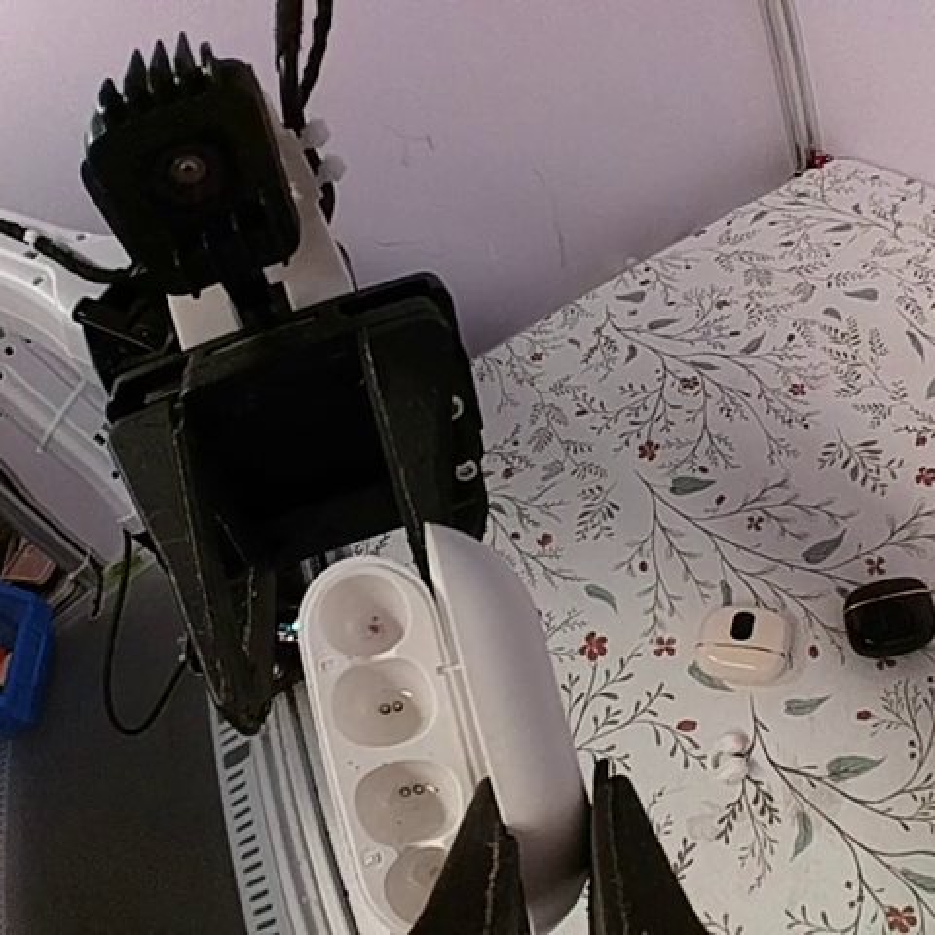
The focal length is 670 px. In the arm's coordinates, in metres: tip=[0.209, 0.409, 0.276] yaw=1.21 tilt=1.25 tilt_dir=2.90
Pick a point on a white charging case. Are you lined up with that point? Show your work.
White charging case: at (435, 692)
Going straight down, the gripper lands at: (557, 804)
Gap right in the image: about -0.015 m
Gap up in the image: about 0.016 m
Image right, in the arm's axes = (cos(yaw), sin(yaw)) = (cos(1.21), sin(1.21)) = (0.353, 0.936)
Image up, in the arm's axes = (-sin(yaw), cos(yaw)) = (-0.936, 0.353)
Move = gap right * image right + gap up * image up = -0.015 * (0.353, 0.936) + 0.016 * (-0.936, 0.353) = (-0.020, -0.008) m
New position = tip + move = (0.209, 0.409) + (-0.020, -0.008) = (0.189, 0.401) m
Length of the move = sqrt((-0.020)^2 + (-0.008)^2) = 0.022 m
Lined up (within 0.02 m)? 0.022 >= 0.02, so no
